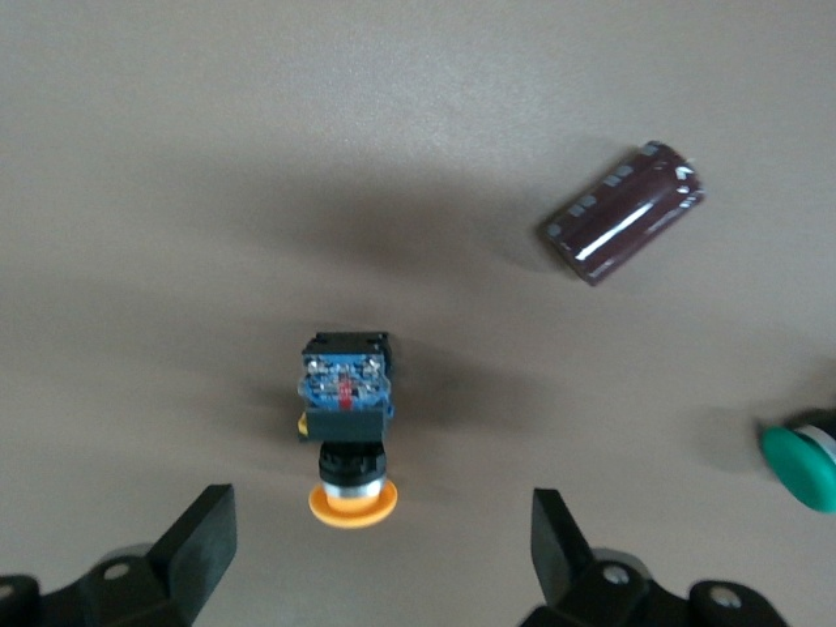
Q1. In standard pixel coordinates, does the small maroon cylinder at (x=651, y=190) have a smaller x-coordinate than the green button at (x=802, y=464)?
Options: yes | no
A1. yes

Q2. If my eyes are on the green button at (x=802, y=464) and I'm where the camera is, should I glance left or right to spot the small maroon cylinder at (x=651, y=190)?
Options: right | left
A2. left

